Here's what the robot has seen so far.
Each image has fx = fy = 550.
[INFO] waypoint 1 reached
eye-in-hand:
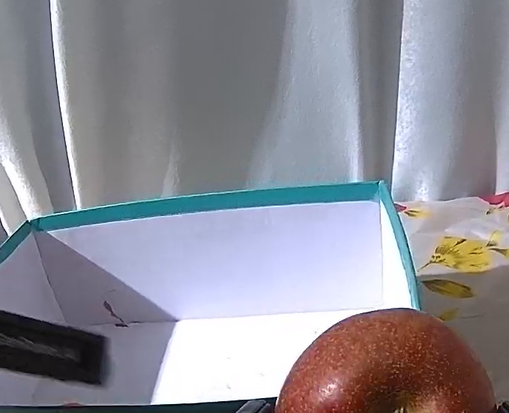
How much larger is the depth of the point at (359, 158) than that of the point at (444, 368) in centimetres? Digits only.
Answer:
46.6
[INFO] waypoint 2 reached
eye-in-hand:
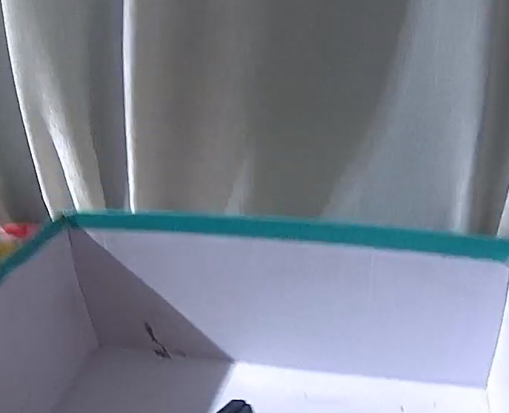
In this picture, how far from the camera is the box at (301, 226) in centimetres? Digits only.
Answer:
31.0
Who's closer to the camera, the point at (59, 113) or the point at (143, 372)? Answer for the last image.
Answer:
point at (143, 372)
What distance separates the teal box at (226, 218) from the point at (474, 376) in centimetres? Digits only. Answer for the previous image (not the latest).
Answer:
30.2
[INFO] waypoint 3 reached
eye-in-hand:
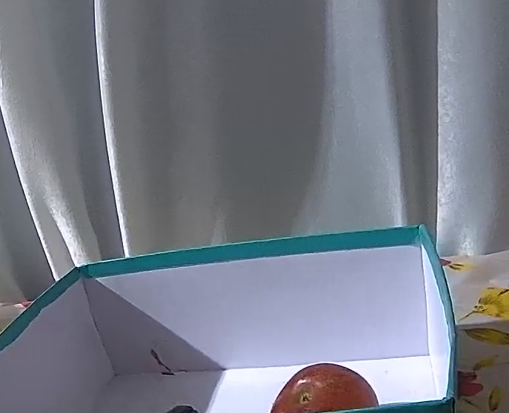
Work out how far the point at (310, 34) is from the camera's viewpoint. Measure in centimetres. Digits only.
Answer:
53.5
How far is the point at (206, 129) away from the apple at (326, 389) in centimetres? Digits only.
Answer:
33.4
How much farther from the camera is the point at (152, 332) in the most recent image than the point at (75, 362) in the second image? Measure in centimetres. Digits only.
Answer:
8.8
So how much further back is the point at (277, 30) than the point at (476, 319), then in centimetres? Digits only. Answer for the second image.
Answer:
13.9
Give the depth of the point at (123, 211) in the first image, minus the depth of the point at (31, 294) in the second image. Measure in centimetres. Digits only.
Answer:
9.3
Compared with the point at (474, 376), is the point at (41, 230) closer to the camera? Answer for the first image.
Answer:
no
